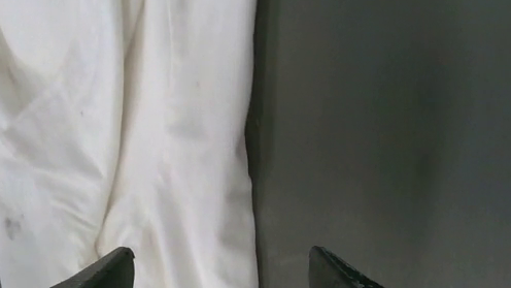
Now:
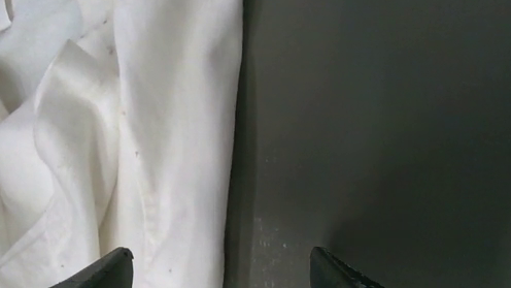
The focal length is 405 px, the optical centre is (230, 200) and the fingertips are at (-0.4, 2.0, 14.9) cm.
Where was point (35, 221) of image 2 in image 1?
[51, 82]
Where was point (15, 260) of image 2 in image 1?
[29, 120]
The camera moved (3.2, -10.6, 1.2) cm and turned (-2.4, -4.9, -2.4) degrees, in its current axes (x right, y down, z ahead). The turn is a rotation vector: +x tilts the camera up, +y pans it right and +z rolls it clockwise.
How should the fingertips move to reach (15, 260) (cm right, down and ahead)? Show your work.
In image 1: (29, 120)
Lens distortion: small
Corrected for the turn = (29, 120) rotated by (2.4, 4.9, 2.4) degrees = (73, 98)
Disparity in y = 98 - 260 = -162 px
Pixels from centre = 98 - 200 = -102 px
Depth = (focal length · move down - pixels from centre · move ahead) / disparity = (405 · (-10.6) - (-102) · 1.2) / (-162) = (-4293 - (-122.4)) / (-162) = -4170.6 / (-162) = 25.7 cm
Right of the camera ≈ -13.8 cm
Down from the camera ≈ 3.8 cm
Offset = (right, down, depth) - fingertips = (-13.8, 3.8, 25.7) - (-0.4, 2.0, 14.9) = (-13.4, 1.8, 10.8) cm
Is that point where the fingertips would close? no
